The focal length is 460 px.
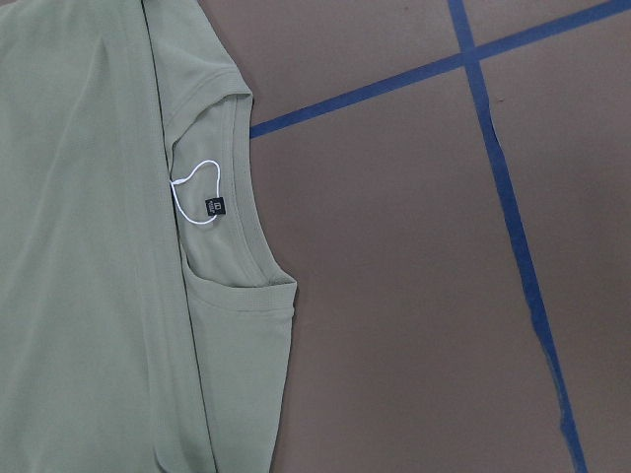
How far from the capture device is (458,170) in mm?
321

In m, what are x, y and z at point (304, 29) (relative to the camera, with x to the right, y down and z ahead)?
(-0.010, -0.165, 0.364)

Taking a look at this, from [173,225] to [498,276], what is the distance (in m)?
0.258

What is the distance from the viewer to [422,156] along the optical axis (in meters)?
0.329

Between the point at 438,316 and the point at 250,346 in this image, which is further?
the point at 250,346

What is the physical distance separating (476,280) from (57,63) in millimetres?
433

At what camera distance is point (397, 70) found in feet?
1.112

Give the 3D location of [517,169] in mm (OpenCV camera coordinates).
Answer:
(136, -44, 309)

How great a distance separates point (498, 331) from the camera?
307 mm

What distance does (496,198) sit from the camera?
312mm

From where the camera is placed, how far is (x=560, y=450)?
29.1 cm

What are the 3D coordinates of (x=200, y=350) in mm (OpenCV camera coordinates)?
(-95, 95, 374)

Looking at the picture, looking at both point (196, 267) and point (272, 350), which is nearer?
point (272, 350)

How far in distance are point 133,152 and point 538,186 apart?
0.329 meters

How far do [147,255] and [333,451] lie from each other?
0.722 ft

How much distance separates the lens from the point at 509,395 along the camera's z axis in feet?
0.992

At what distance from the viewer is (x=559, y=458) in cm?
29.1

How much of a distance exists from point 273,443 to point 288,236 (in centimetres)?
16.0

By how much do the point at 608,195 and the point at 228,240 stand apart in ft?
0.898

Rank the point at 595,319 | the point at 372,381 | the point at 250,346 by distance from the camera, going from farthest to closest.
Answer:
1. the point at 250,346
2. the point at 372,381
3. the point at 595,319

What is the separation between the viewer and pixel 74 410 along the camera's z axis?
408mm

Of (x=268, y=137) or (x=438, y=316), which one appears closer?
(x=438, y=316)

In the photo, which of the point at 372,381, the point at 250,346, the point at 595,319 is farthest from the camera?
the point at 250,346
